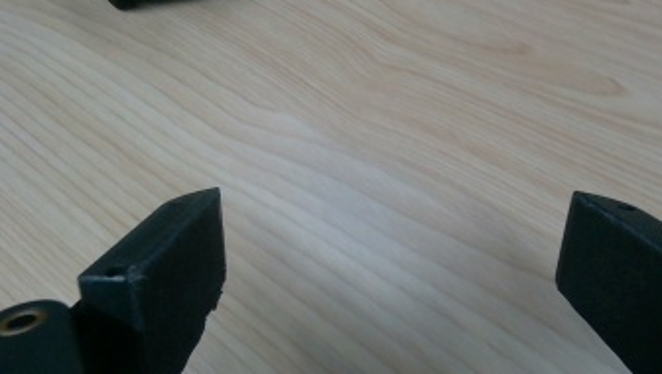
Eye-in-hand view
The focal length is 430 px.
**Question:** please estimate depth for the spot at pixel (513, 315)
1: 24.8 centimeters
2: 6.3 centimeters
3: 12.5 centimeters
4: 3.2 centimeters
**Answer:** 3

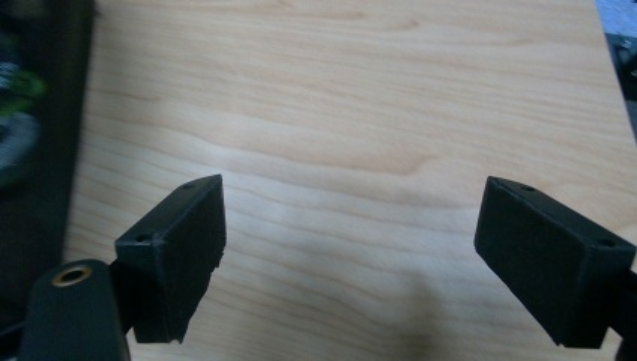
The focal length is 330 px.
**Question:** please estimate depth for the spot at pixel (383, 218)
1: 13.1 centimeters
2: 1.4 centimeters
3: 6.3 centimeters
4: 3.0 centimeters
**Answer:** 1

